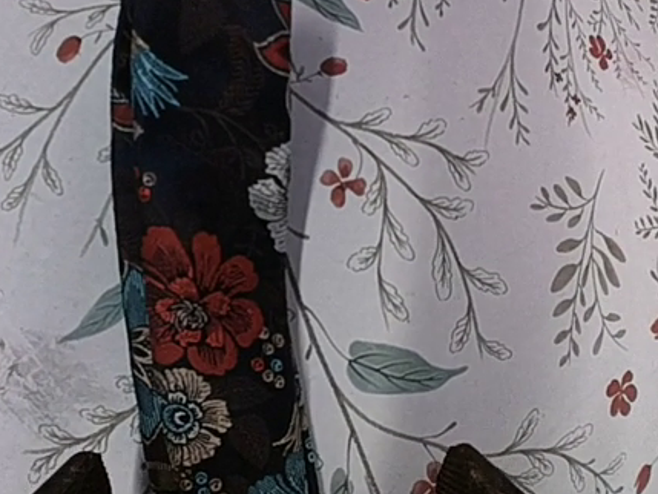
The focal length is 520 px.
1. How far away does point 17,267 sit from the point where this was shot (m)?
From the viewpoint of this photo, point 17,267 is 0.106 meters away.
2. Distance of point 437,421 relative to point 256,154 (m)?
The real-world distance between point 256,154 and point 437,421 is approximately 0.086 meters.
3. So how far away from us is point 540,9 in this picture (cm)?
Point 540,9 is at a depth of 17.1 centimeters.
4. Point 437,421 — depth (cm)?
The distance from the camera to point 437,421 is 13.6 centimeters.
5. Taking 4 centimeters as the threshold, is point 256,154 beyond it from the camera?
yes
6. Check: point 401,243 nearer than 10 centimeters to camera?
no
